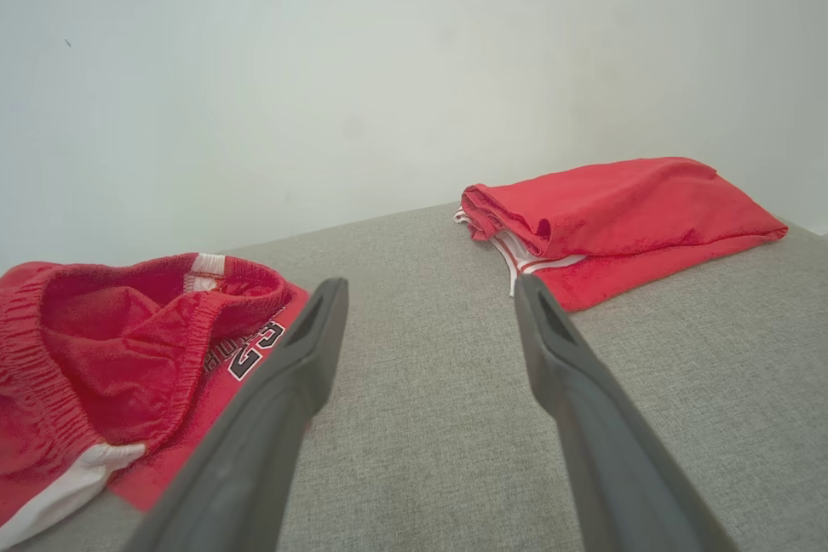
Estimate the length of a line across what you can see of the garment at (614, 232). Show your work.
Physical size ≈ 20.0 cm
Edge pixels: (499, 252), (761, 207)
Size in the image = √((761 − 499)² + (252 − 207)²) = 266 px
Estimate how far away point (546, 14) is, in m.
0.525
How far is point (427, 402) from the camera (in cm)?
21.6
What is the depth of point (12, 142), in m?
0.511
